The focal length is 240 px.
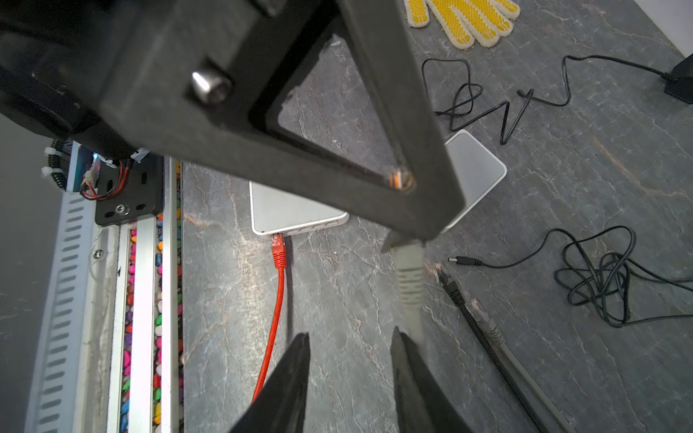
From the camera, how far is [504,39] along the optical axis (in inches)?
14.22

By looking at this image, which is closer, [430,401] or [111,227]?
[430,401]

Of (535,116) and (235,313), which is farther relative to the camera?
(535,116)

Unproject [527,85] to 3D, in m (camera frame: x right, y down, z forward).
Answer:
(0.242, -0.157, 0.333)

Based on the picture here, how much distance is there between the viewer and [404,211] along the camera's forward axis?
0.214 feet

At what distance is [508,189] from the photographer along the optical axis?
0.934ft

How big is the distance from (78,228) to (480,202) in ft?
1.53

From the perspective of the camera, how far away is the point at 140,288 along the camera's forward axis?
261mm

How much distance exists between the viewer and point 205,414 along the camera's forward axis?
0.729ft

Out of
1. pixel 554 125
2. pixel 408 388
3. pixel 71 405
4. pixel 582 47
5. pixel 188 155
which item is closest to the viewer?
pixel 188 155

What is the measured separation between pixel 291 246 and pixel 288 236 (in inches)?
0.46

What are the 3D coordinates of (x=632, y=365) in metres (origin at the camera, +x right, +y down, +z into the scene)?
(0.263, 0.138, 0.227)

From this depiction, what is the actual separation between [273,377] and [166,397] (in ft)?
0.83

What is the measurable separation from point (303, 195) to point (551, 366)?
297 mm

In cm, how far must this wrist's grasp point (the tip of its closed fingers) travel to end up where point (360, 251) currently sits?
17.2

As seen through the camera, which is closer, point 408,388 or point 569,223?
point 408,388

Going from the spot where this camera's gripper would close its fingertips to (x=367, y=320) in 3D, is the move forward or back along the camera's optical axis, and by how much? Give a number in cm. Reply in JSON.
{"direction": "forward", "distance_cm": 14.9}

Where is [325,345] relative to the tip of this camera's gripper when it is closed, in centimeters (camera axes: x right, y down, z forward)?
(-2.3, 7.5, 14.3)

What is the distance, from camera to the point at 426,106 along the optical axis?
0.06 m

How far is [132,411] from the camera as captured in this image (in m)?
0.23

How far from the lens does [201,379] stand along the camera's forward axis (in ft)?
0.76

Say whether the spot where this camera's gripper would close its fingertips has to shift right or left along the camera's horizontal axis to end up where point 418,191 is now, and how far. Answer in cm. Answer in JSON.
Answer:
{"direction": "right", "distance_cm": 1.9}

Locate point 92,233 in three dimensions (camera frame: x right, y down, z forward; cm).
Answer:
(-29.6, 2.8, 27.9)

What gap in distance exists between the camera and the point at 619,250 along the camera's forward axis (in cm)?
26.0

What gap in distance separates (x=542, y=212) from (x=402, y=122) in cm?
30.1

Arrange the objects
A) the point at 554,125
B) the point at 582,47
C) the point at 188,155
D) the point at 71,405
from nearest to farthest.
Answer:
the point at 188,155, the point at 71,405, the point at 554,125, the point at 582,47

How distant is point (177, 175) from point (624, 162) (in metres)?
0.55
